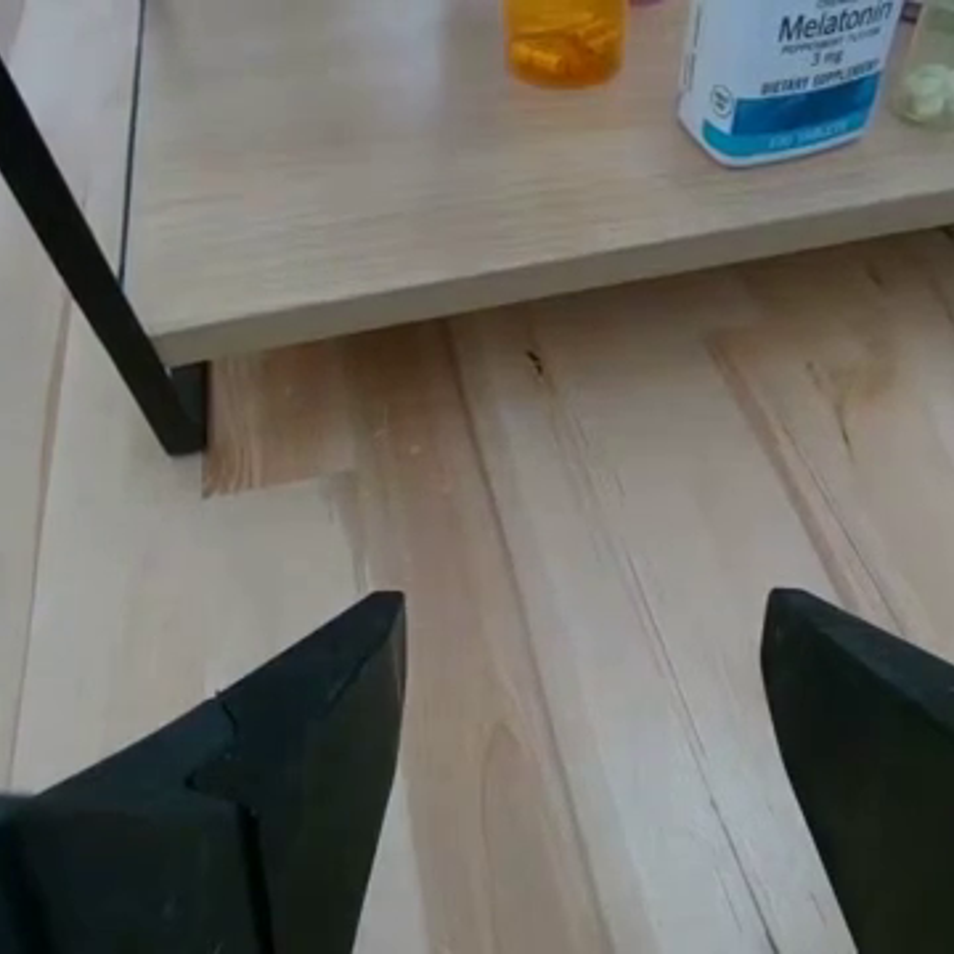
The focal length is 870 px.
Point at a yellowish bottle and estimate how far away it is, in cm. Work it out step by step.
Position in the image: (555, 51)
Opposite edges: (507, 43), (624, 43)
Size in the image = 624 - 507 = 117 px
True size ≈ 3.7 cm
Depth = focal length · true size / size in the image = 870 · 3.7 / 117 = 27.5 cm
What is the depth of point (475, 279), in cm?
22.7
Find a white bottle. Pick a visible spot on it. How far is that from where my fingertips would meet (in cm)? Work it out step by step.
Where the fingertips would meet: at (604, 628), depth ≈ 10.9 cm
White bottle: at (783, 64), depth ≈ 21.8 cm
Forward = object depth - fingertip depth = 21.8 - 10.9 = 10.9 cm
Right of the fingertips ≈ 5.6 cm
Down from the fingertips ≈ -12.3 cm
Straight-line distance = √(forward² + right² + down²) = √(10.9² + 5.6² + (-12.3)²) = 17.4 cm
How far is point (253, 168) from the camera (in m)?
0.258
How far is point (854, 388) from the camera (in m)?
0.258
